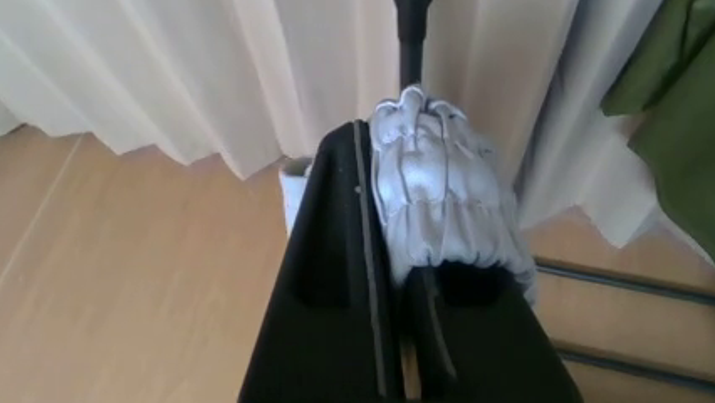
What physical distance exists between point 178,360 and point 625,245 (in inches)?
39.58

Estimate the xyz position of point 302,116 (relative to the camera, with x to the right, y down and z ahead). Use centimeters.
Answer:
(-10.8, -16.0, 103.1)

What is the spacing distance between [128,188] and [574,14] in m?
1.212

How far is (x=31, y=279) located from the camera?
138.2 cm

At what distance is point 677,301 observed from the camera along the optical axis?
115.6cm

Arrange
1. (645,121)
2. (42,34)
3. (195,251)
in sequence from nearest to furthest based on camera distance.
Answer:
(645,121), (42,34), (195,251)

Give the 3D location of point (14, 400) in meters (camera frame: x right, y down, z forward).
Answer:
(-0.795, 0.459, 1.253)

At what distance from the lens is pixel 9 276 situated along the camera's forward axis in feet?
4.574

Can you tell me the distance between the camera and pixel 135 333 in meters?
1.292

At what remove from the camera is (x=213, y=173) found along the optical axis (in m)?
1.458

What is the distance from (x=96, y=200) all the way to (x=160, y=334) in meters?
0.443

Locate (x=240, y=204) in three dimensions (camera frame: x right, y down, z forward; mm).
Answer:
(-307, 7, 1407)

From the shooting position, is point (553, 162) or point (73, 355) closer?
point (553, 162)

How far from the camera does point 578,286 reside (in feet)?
3.896

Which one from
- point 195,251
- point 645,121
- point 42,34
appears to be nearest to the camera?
point 645,121

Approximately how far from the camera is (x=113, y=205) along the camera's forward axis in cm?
145.7

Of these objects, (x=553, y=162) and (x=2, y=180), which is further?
(x=2, y=180)

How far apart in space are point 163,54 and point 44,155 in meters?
0.812

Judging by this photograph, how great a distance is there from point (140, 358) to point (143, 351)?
1.6cm

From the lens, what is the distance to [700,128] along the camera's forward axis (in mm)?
687

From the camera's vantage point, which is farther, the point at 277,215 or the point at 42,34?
the point at 277,215

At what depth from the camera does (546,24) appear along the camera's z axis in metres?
0.693

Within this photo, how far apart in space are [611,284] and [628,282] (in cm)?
3.3
